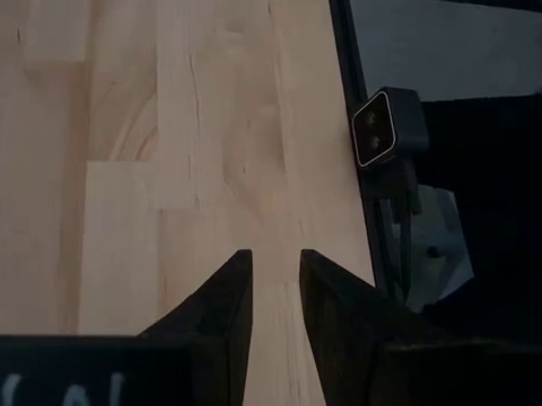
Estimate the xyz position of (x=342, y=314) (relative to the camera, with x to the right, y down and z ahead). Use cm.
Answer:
(1.4, 2.2, 7.2)

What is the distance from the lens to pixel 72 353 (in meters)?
0.033

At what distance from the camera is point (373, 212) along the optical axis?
27.7 centimetres

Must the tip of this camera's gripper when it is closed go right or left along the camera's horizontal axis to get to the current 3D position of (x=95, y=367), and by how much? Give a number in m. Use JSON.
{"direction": "left", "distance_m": 0.020}

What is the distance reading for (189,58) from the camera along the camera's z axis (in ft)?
0.925

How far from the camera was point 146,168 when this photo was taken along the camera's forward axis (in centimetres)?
24.7

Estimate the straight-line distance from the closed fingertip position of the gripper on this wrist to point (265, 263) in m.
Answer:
0.140

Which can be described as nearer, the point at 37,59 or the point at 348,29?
the point at 37,59

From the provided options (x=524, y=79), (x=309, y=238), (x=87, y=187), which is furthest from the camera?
(x=524, y=79)

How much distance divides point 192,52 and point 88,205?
143 mm

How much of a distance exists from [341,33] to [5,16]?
265mm

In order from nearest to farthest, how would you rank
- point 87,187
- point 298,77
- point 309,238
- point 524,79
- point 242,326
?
point 242,326, point 87,187, point 309,238, point 298,77, point 524,79

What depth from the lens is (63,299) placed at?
0.210 meters

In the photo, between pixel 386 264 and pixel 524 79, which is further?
pixel 524 79

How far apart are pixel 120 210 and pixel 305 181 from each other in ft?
0.434

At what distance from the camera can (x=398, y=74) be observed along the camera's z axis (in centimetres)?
133.9

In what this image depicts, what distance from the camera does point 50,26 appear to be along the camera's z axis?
0.855ft

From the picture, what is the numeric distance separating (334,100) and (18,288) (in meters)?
0.260

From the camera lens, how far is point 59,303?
0.209 m

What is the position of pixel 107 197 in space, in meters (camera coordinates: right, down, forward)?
(-0.108, -0.003, 0.235)

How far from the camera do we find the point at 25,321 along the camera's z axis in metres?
0.202

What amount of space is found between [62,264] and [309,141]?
0.192 metres

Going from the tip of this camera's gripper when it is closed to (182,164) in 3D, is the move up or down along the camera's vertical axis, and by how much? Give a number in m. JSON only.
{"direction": "up", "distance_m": 0.047}

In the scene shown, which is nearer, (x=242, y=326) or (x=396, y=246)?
(x=242, y=326)

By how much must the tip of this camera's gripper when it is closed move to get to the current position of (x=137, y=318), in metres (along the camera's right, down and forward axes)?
(-0.085, 0.051, 0.108)

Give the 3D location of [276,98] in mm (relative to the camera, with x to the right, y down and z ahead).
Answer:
(4, -82, 290)

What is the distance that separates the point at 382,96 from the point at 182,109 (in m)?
0.141
